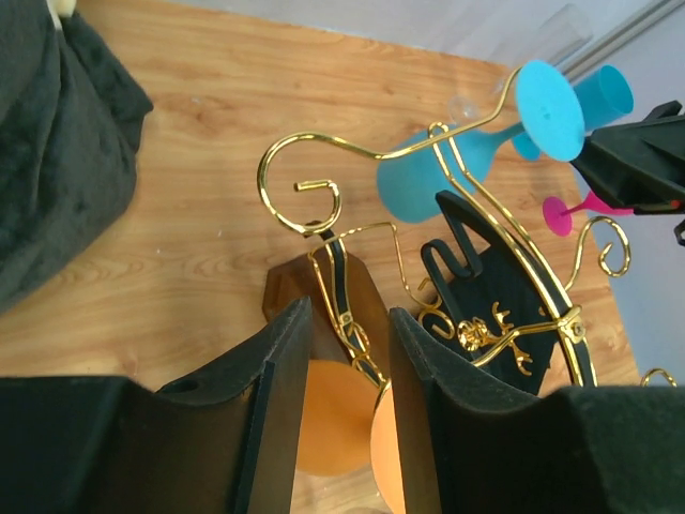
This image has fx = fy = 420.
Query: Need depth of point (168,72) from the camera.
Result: Maybe 47.0 cm.
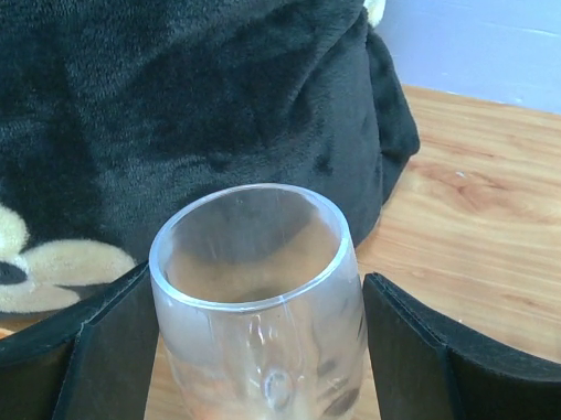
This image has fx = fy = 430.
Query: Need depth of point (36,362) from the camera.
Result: Maybe 6.7 cm.
